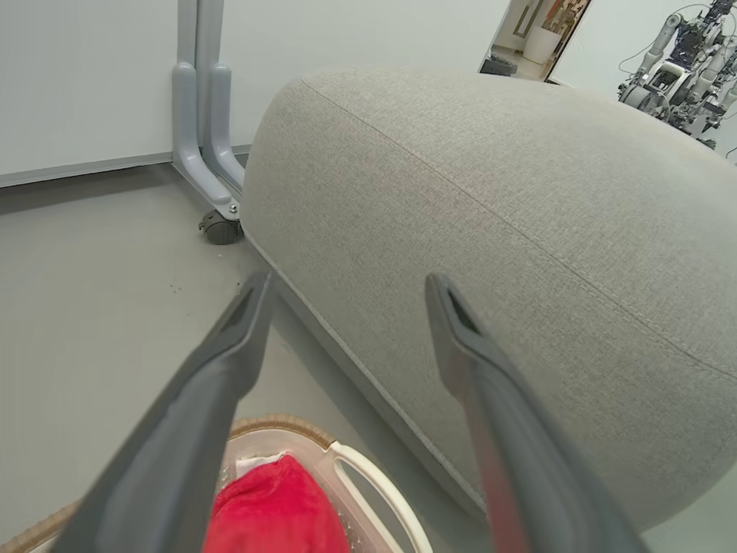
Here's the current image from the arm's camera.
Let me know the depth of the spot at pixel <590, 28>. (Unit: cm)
322.1cm.
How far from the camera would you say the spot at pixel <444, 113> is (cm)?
37.3cm.
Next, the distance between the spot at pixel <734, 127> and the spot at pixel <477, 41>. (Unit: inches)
116.8in.
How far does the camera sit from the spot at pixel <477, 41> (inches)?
44.7in.
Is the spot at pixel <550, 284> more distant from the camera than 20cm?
Yes.
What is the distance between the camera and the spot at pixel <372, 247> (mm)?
348mm.
